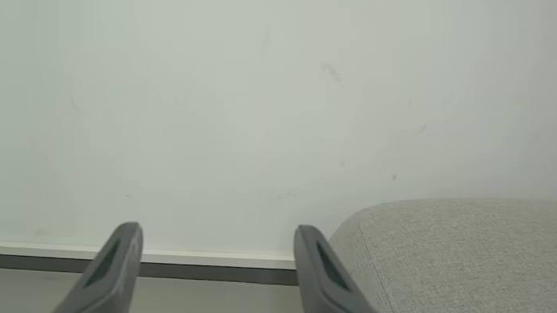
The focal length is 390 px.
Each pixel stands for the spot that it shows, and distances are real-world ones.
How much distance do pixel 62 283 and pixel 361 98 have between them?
69.2 centimetres

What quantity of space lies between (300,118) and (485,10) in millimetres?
297

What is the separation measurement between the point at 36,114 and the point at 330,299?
2.373ft

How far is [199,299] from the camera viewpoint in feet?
2.437

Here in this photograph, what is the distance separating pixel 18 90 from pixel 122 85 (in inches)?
7.37

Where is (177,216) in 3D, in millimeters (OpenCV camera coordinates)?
(-199, 115, 734)

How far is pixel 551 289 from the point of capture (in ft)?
0.994

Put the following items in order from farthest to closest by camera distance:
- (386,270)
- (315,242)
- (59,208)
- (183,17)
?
(59,208) → (183,17) → (386,270) → (315,242)

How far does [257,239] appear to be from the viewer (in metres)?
0.760

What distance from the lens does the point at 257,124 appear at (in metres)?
0.669

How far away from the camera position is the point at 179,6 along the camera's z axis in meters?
0.595

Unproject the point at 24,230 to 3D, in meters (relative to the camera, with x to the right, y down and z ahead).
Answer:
(-0.534, 0.149, 0.734)

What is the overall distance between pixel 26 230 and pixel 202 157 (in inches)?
16.64

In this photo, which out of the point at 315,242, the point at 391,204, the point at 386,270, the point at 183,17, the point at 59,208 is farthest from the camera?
the point at 59,208

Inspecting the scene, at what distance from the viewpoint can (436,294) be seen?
316 millimetres

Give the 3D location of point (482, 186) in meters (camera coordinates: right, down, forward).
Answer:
(0.354, 0.054, 0.728)

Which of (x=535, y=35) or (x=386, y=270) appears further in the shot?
(x=535, y=35)

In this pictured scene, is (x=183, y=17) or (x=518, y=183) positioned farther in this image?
(x=518, y=183)

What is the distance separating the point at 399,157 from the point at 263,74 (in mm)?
272

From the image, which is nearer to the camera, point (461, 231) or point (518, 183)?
point (461, 231)

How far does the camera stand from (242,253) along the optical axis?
30.44 inches

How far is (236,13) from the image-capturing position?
60.3 centimetres

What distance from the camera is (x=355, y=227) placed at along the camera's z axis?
445 millimetres
